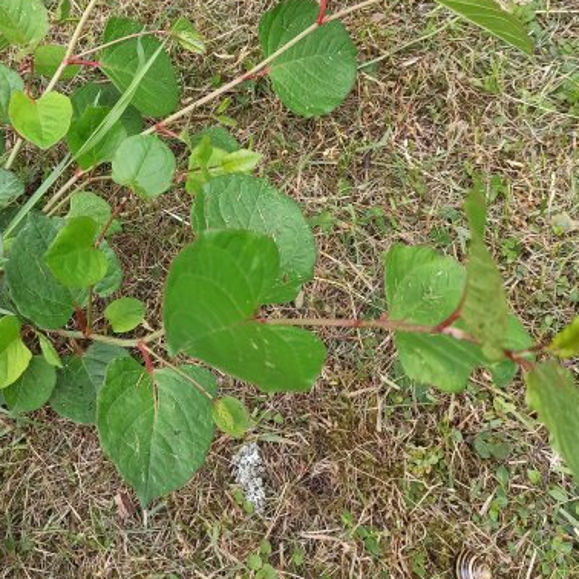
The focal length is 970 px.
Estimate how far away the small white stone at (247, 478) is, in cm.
62.7
